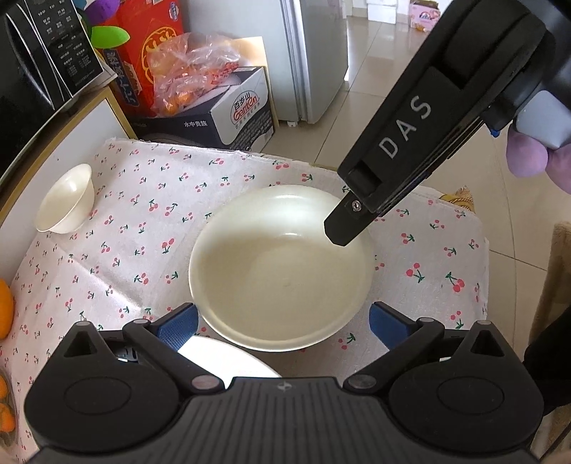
Quick one: depth of the spot at pixel (173, 53) (centimetres)? Round it.

48

Quick one: depth of the spot at pixel (209, 47) (centimetres)? Round it.

47

Quick one: depth of the spot at pixel (182, 268) (centimetres)? Round it.

23

